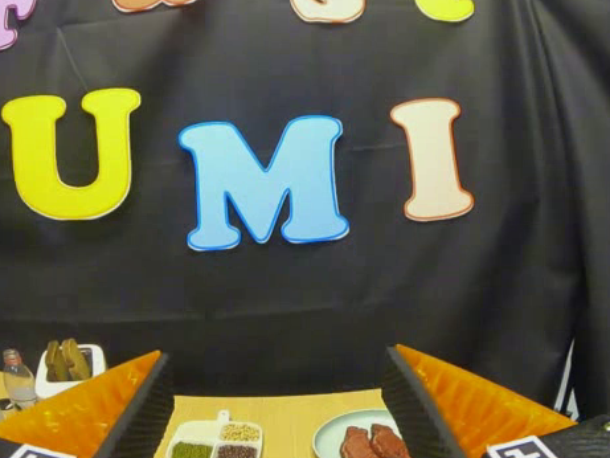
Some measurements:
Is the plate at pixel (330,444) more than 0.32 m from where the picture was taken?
yes

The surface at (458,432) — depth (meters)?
0.090 m

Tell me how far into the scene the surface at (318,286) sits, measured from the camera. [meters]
0.910 m

